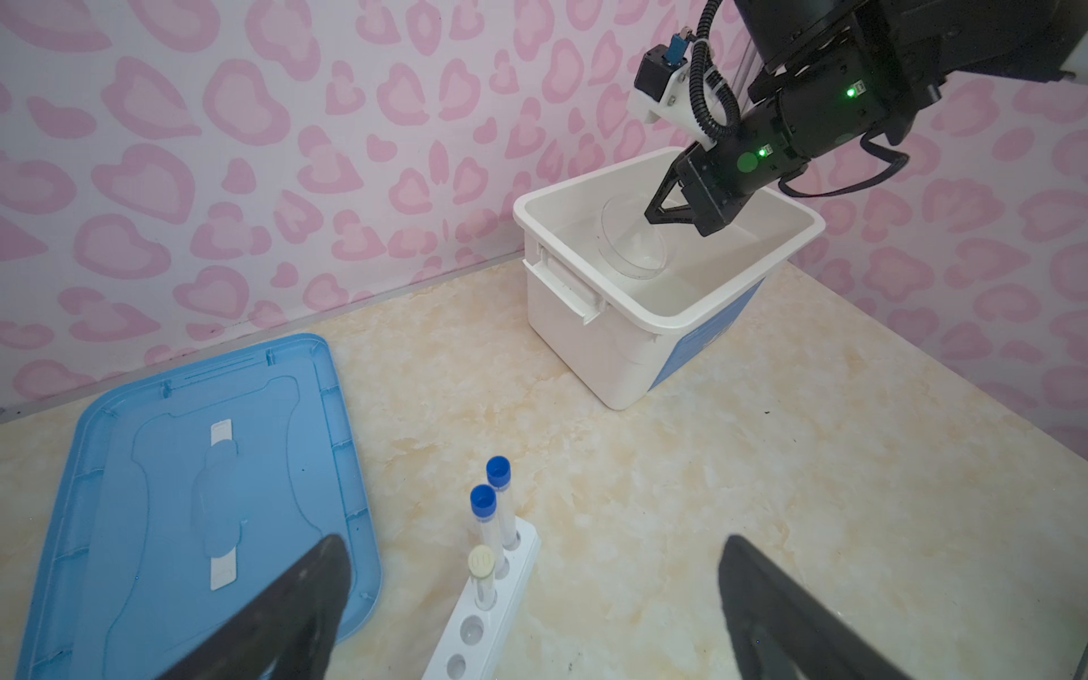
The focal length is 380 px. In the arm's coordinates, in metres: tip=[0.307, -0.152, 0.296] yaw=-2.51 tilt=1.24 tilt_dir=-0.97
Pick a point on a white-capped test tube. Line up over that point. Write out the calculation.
White-capped test tube: at (481, 558)
Spot straight below the gripper: (499, 679)
Gap right in the picture ~ -0.015 m
Gap up in the picture ~ 0.036 m
Picture right, in the arm's axes = (cos(yaw), sin(yaw)) = (cos(-2.51), sin(-2.51)) = (-0.807, -0.590)
Picture up, in the arm's axes = (-sin(yaw), cos(yaw)) = (0.590, -0.807)
Move = gap right * picture right + gap up * picture up = -0.015 * (-0.807, -0.590) + 0.036 * (0.590, -0.807) = (0.033, -0.020) m
Goal = tip + move = (0.307, -0.152) + (0.033, -0.020) = (0.340, -0.172) m
Length of the move = sqrt(0.033**2 + (-0.020)**2) = 0.039 m
Already lined up (within 0.02 m)? 0.039 >= 0.02, so no
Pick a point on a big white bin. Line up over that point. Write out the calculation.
Big white bin: at (625, 329)
Spot straight below the gripper: (499, 679)
Gap right in the picture ~ 0.107 m
Gap up in the picture ~ 0.230 m
Picture right, in the arm's axes = (cos(yaw), sin(yaw)) = (cos(-2.51), sin(-2.51)) = (-0.807, -0.590)
Picture up, in the arm's axes = (-sin(yaw), cos(yaw)) = (0.590, -0.807)
Move = gap right * picture right + gap up * picture up = 0.107 * (-0.807, -0.590) + 0.230 * (0.590, -0.807) = (0.049, -0.249) m
Goal = tip + move = (0.307, -0.152) + (0.049, -0.249) = (0.356, -0.401) m
Length of the move = sqrt(0.049**2 + (-0.249)**2) = 0.254 m
Already lined up (within 0.02 m)? 0.254 >= 0.02, so no
